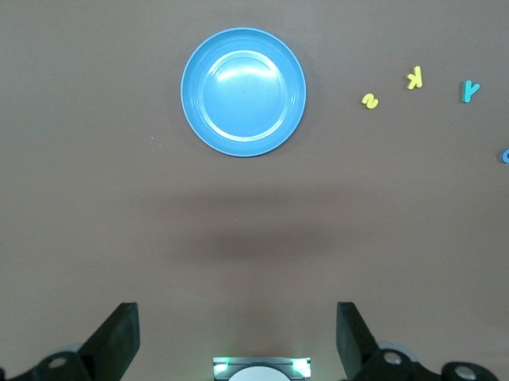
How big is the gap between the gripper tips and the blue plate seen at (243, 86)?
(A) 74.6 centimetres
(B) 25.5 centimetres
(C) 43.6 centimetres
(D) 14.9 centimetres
C
